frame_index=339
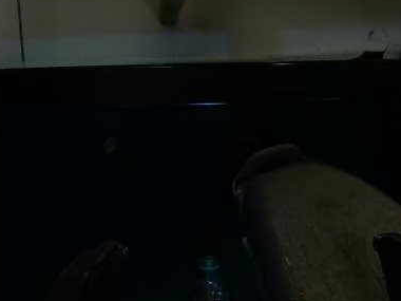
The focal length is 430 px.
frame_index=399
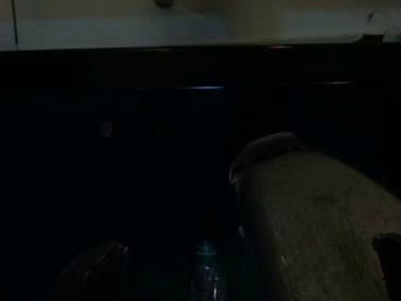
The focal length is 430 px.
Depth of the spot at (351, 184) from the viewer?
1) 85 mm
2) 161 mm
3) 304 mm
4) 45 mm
2) 161 mm
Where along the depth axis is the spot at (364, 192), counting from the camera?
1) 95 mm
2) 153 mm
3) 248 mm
2) 153 mm
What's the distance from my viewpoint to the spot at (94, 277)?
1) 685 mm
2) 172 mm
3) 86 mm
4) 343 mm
3) 86 mm
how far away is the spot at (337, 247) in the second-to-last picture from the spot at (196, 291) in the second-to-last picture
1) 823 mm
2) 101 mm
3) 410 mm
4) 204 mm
3) 410 mm
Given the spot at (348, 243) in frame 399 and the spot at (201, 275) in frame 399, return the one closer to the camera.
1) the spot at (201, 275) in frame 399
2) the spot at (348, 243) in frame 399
2) the spot at (348, 243) in frame 399
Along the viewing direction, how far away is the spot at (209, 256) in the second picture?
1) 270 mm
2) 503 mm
2) 503 mm
